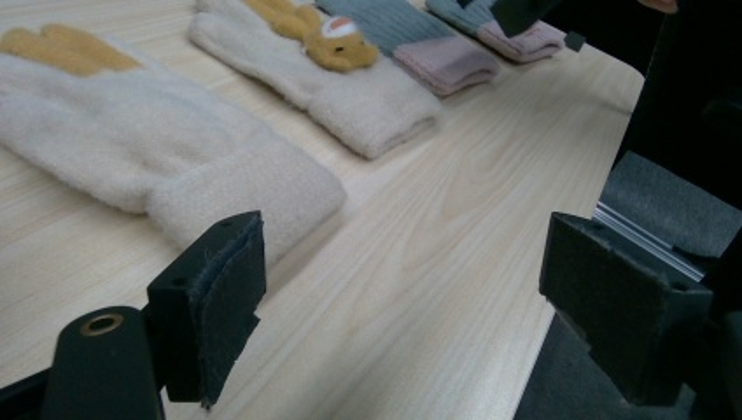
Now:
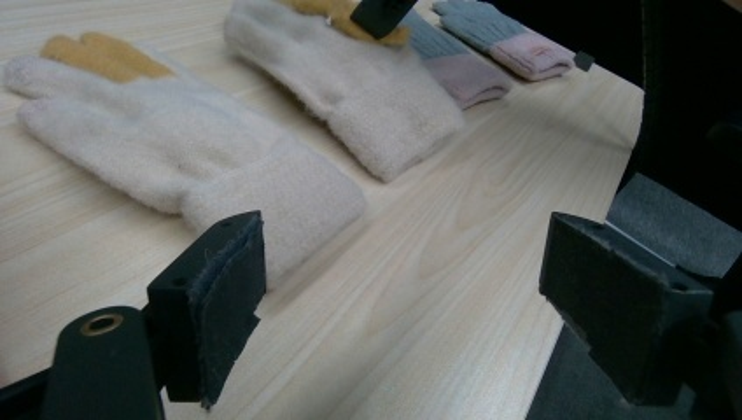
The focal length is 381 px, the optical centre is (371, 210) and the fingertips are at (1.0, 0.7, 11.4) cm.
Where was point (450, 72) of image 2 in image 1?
[434, 56]
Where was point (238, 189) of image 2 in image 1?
[208, 185]
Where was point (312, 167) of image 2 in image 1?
[288, 159]
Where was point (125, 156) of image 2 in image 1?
[84, 154]
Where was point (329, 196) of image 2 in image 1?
[306, 189]
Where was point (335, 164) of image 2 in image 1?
[313, 155]
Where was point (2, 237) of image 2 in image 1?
out of view
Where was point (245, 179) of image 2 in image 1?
[216, 174]
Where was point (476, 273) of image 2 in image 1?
[463, 264]
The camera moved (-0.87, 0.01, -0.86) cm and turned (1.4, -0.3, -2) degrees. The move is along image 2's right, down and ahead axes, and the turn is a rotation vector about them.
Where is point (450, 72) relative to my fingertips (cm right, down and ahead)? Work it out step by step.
Match in image 1: (434, 56)
Lens distortion: small
Without the rotation = (434, 56) rotated by (-1.4, 0.3, 2) degrees = (441, 69)
Shift in x = 441 - 450 = -9 px, too small to triangulate
Depth ≈ 29.0 cm
Right of the camera = (x - centre x) · depth / focal length = (450 - 371) · 29.0 / 381 = 6.0 cm
Down from the camera = (y - centre y) · depth / focal length = (72 - 210) · 29.0 / 381 = -10.5 cm
Offset = (right, down, depth) - fingertips = (6.0, -10.5, 29.0) - (1.0, 0.7, 11.4) = (5.0, -11.2, 17.6) cm
If I closed now, would that point be between the fingertips? no
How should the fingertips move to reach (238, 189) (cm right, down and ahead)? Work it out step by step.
Match in image 1: (208, 185)
Lens distortion: small
Without the rotation = (208, 185) rotated by (-1.4, 0.3, 2) degrees = (211, 189)
Shift in x = 211 - 238 = -27 px
Pixels from centre = 211 - 371 = -160 px
Depth = (focal length · move right - pixels from centre · move ahead) / shift = (381 · (-0.87) - (-160) · (-0.86)) / (-27) = (-331.47 - 137.6) / (-27) = -469.07 / (-27) = 17.4 cm
Right of the camera = (x - centre x) · depth / focal length = (238 - 371) · 17.4 / 381 = -6.1 cm
Down from the camera = (y - centre y) · depth / focal length = (189 - 210) · 17.4 / 381 = -1.0 cm
Offset = (right, down, depth) - fingertips = (-6.1, -1.0, 17.4) - (1.0, 0.7, 11.4) = (-7.1, -1.7, 6.0) cm
If I closed now, would that point be between the fingertips? no
